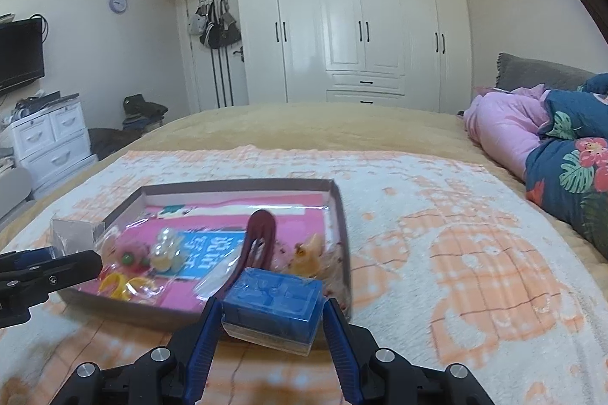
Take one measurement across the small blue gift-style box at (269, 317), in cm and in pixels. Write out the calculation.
Actual size ≈ 3.6 cm
Edge pixels: (263, 345), (280, 273)
Apparent size = √((280 - 263)² + (345 - 273)²) = 74 px
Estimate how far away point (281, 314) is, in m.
0.106
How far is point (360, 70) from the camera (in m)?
2.015
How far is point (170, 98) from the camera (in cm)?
261.5
